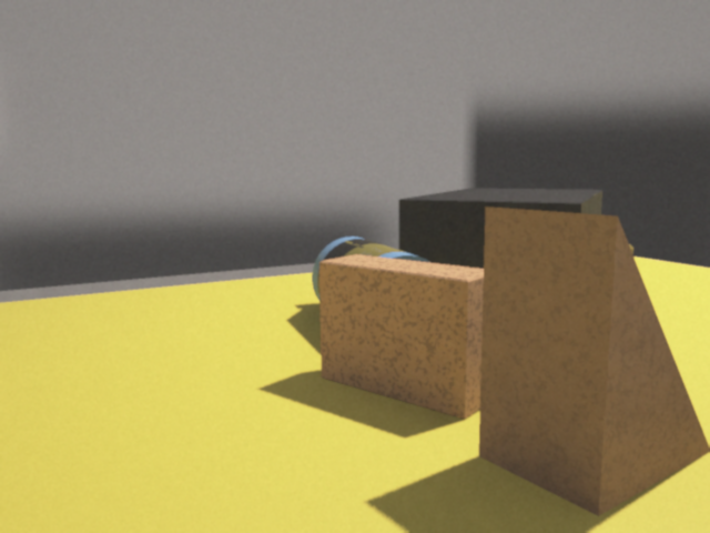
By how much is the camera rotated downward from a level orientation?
Approx. 10 deg.

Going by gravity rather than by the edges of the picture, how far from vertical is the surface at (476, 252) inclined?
Approx. 0 deg.

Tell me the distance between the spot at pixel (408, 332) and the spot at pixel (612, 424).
Approx. 10.8cm.

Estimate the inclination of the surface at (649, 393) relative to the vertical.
Approx. 0 deg.

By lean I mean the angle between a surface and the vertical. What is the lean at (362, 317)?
Approx. 0 deg.

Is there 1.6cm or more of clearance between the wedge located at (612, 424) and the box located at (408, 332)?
Yes.

